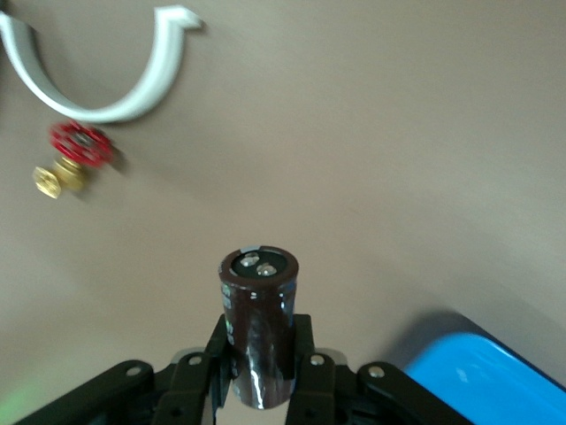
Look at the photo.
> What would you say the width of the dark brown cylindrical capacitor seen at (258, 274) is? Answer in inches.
Maybe 1.0in.
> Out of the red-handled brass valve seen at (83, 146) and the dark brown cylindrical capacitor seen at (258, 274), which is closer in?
That would be the dark brown cylindrical capacitor.
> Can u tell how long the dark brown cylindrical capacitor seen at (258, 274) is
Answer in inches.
Around 2.5in, longest side.
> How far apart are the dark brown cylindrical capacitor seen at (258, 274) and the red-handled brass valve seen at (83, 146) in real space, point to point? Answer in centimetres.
27.1cm or so.
